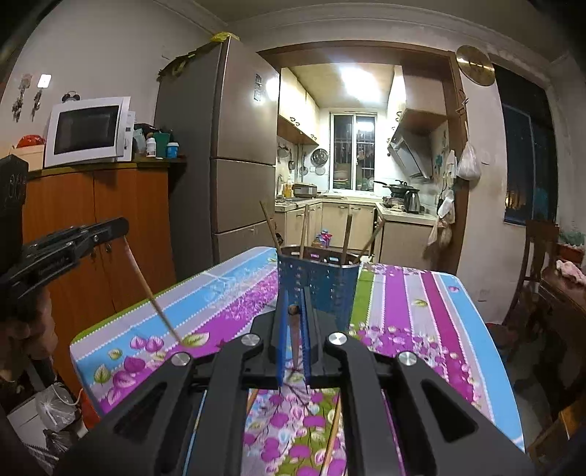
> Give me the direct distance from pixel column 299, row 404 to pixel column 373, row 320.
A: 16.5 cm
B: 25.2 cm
B
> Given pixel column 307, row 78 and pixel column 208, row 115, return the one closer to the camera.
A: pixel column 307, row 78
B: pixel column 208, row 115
B
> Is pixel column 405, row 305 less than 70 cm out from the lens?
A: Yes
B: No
A
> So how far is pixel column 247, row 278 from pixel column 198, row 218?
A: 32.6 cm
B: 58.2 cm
B
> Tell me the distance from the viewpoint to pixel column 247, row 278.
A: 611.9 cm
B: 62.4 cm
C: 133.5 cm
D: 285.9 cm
B
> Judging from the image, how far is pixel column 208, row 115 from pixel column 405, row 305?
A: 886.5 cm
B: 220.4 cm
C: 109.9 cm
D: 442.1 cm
C
